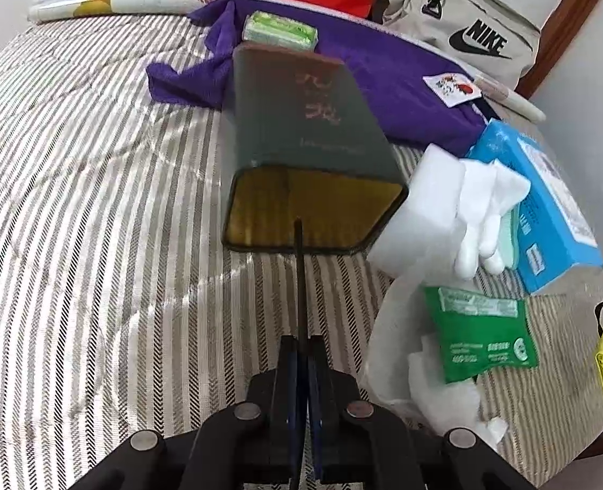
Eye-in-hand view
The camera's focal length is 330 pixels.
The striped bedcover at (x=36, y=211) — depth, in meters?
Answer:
0.142 m, roughly.
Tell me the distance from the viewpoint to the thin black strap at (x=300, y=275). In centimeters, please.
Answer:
I'd say 14.6 cm.
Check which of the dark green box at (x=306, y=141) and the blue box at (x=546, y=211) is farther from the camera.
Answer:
The blue box lies farther out.
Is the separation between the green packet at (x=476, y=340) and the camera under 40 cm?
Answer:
Yes
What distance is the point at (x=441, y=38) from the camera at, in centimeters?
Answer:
I'd say 41.9 cm.
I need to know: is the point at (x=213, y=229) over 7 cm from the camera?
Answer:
Yes
